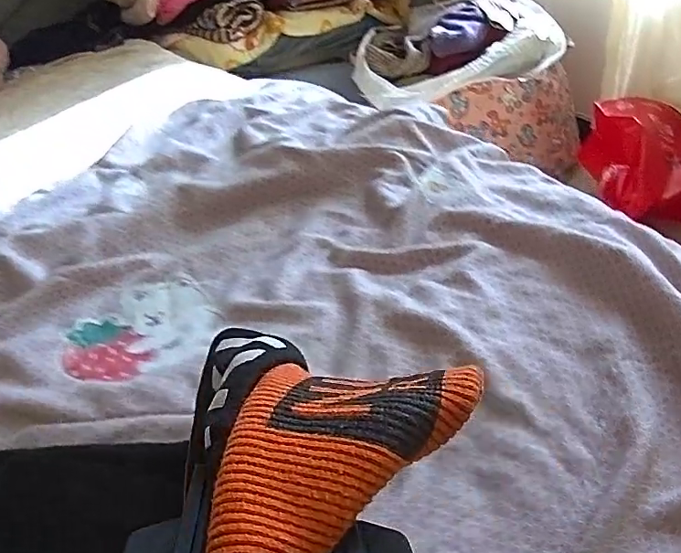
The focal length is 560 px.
Input: In terms of depth, which comes first from the camera: the point at (654, 126) or the point at (575, 132)? Use a full sentence.
Output: Comparing the point at (654, 126) and the point at (575, 132), the smaller distance from the camera belongs to the point at (654, 126).
Input: Tell me the distance from the viewpoint to the point at (424, 8). I need it in cm. Use a full sentence.
Output: Looking through the camera, the point at (424, 8) is about 151.9 centimeters away.
Input: Depth of the point at (500, 189) from the viewer? I need it in cm. Use a full sentence.
Output: The distance between the lens and the point at (500, 189) is 35.9 centimeters.
Input: Depth check: is the point at (474, 67) in front of the point at (278, 252) from the camera's point of view? (yes/no)
Output: no
Input: How far away from the viewer does the point at (342, 422) sit? I need it in cm. Use a full sentence.
Output: The estimated depth of the point at (342, 422) from the camera is 8.6 centimeters.
Input: What is the direct line distance between the point at (342, 422) and the point at (654, 126)? I need it in cm. Use a full sentence.
Output: The real-world distance between the point at (342, 422) and the point at (654, 126) is approximately 136.4 centimeters.
